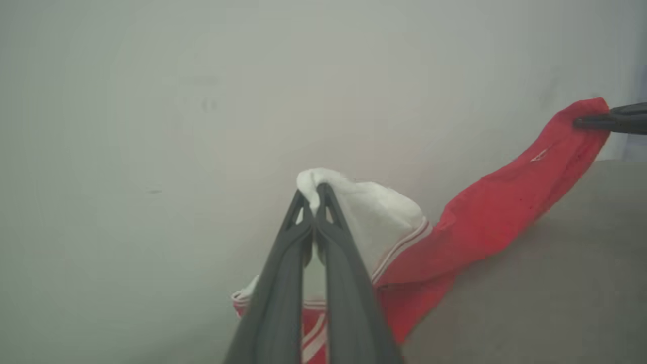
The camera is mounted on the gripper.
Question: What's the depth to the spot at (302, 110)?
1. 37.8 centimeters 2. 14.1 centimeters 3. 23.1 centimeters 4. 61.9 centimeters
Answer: 1

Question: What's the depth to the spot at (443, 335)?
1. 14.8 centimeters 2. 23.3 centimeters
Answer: 2

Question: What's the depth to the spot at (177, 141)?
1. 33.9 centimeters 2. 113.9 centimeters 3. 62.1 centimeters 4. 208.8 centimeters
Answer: 1

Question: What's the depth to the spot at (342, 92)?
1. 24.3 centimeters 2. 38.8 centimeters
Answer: 2

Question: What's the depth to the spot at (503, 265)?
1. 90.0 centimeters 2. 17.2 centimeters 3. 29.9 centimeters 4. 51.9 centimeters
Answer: 3

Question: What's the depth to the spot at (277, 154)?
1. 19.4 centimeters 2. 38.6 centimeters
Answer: 2

